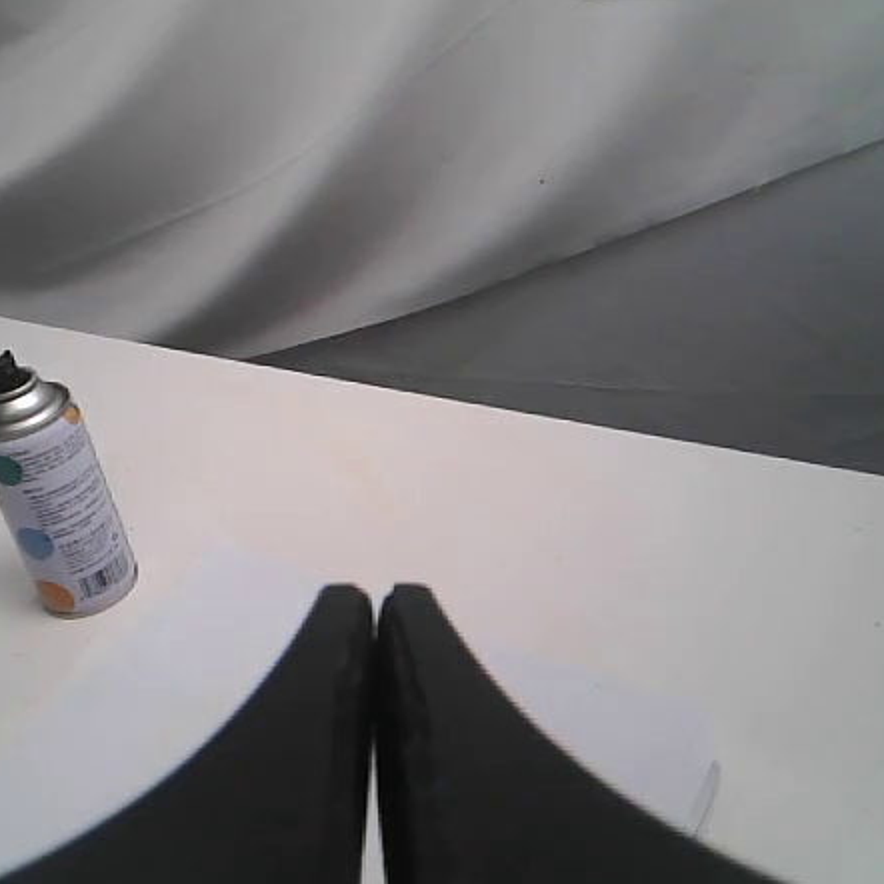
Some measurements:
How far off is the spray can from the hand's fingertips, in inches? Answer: 17.0 inches
